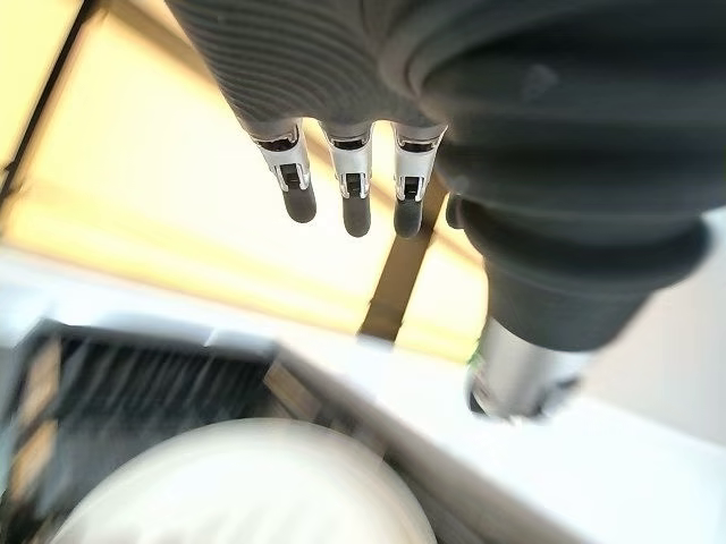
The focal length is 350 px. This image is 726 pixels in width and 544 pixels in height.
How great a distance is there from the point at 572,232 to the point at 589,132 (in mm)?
21

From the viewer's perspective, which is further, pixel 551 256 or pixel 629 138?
pixel 551 256

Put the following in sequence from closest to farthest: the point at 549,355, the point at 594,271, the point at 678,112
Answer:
1. the point at 678,112
2. the point at 594,271
3. the point at 549,355

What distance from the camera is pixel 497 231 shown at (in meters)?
0.076

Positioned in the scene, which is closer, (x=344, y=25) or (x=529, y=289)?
(x=344, y=25)

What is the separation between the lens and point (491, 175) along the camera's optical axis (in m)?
0.061

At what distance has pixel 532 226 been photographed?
2.77 inches

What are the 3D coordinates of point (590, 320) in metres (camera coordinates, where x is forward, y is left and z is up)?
(0.089, -0.054, -0.007)

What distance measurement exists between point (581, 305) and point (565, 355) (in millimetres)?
26

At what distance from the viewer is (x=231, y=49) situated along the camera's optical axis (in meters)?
0.069

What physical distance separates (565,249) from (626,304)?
0.028m

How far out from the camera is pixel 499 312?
0.348ft

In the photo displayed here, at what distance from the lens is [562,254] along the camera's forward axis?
7.0 centimetres

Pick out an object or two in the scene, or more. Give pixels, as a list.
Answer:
- pale disc (248, 486)

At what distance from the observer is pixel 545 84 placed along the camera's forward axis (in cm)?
4.7

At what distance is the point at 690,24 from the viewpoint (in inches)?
1.55

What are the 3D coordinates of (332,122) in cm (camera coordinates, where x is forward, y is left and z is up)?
(8.9, 1.0, 4.2)

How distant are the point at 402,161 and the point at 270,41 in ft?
0.304
